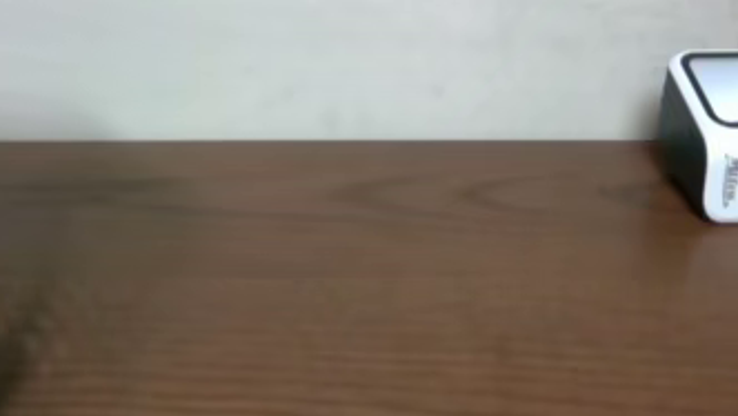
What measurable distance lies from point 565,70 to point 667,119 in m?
0.096

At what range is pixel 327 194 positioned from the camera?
524 millimetres

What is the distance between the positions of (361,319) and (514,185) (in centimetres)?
19.3

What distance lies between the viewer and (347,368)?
35.8cm

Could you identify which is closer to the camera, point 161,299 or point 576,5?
point 161,299

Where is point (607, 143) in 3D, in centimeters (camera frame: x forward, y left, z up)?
(60.1, -20.3, 5.5)

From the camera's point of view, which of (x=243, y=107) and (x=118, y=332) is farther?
(x=243, y=107)

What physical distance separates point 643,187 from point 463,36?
0.185 m

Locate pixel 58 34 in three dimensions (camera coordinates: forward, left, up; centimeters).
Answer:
(59.5, 23.9, 13.4)

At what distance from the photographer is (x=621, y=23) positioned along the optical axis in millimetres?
566

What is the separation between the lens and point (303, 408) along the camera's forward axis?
1.093 feet

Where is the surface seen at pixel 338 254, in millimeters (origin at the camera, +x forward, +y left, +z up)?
(453, 18, -29)

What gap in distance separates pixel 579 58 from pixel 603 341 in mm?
290

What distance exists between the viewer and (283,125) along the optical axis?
0.620 metres

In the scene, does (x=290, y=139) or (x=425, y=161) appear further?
(x=290, y=139)

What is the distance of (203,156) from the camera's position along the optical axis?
0.587 m

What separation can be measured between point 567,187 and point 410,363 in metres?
0.232

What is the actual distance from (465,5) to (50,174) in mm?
339

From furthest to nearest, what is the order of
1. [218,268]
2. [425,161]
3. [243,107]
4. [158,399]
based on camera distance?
[243,107], [425,161], [218,268], [158,399]

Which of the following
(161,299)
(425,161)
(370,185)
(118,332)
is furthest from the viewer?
(425,161)

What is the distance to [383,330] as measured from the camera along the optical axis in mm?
382

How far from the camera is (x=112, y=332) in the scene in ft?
1.276

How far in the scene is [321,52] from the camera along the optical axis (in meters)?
0.590
